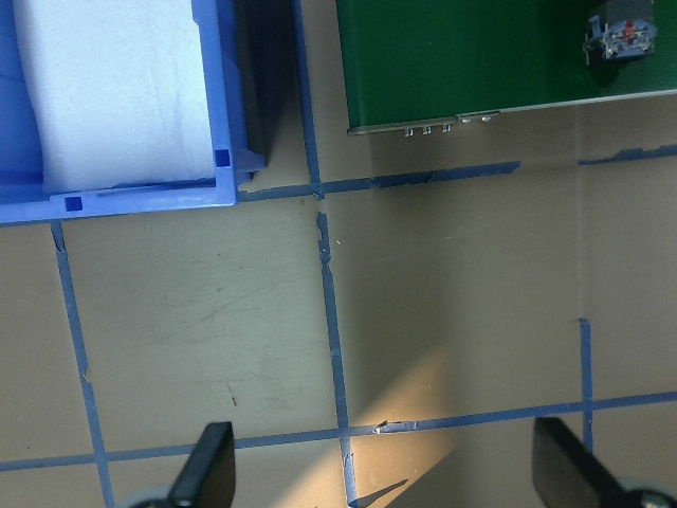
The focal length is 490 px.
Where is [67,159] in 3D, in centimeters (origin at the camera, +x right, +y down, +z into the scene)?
(-22.7, -8.0, 40.6)

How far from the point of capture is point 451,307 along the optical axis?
0.47 metres

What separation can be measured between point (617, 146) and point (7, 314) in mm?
584

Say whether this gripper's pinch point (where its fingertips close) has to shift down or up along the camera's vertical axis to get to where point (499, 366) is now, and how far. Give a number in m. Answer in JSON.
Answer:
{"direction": "down", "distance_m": 0.050}

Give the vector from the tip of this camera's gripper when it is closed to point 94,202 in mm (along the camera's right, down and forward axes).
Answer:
(-164, -90, 141)

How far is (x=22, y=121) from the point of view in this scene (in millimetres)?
393

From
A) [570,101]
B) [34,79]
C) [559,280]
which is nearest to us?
[570,101]

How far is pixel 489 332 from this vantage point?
1.543ft

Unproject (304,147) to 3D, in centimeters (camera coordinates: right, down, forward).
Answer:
(-3.3, -9.7, 43.8)

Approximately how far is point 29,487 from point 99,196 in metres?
0.37

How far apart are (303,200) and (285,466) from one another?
10.43 inches

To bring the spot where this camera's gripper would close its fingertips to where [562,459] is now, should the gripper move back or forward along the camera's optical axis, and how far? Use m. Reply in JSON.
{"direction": "back", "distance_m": 0.036}

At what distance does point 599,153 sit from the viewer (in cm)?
44.4

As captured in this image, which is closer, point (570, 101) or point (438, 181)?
point (570, 101)

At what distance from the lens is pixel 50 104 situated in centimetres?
39.9

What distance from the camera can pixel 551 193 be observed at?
449 millimetres

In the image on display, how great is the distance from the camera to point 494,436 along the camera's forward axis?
19.21 inches

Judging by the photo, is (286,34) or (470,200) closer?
(286,34)

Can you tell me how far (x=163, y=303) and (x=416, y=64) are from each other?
0.31m

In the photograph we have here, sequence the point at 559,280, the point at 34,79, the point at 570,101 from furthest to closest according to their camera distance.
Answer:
the point at 559,280 > the point at 34,79 > the point at 570,101

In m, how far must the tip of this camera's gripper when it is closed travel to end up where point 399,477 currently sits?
0.38

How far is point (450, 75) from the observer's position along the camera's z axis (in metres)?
0.36

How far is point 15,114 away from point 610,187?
510mm

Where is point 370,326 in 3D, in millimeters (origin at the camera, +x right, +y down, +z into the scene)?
(28, 67, 467)

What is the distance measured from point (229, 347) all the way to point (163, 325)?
65 mm

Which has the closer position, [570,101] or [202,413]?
[570,101]

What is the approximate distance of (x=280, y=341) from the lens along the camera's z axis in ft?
1.54
